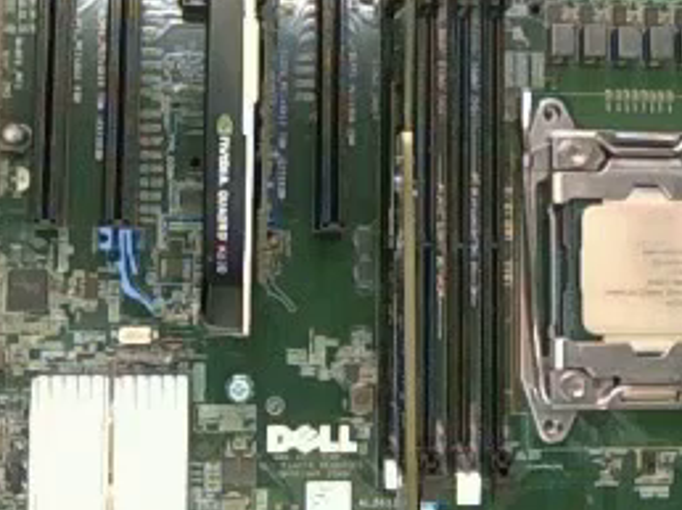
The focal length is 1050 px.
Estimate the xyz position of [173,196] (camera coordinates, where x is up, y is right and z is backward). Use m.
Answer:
(0.017, -0.049, -0.306)

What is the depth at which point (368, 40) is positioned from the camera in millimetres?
312

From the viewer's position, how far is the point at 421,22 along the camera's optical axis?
1.013 feet

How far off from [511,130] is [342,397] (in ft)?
0.312

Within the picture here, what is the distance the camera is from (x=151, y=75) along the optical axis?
0.306 meters

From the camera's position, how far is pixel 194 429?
0.308m

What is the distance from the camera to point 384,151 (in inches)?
12.16

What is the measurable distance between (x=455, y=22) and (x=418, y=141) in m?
0.038

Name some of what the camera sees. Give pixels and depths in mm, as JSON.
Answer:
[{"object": "processor socket", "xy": [651, 270], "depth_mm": 312}]

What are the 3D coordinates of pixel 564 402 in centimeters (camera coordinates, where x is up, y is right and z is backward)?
(-4.3, 6.6, -31.2)

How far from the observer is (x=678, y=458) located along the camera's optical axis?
1.053 feet

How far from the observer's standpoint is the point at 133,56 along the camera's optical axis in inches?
11.82

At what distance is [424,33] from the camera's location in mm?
310

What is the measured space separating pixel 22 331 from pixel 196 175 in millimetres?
67

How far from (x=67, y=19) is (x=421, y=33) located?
4.11 inches
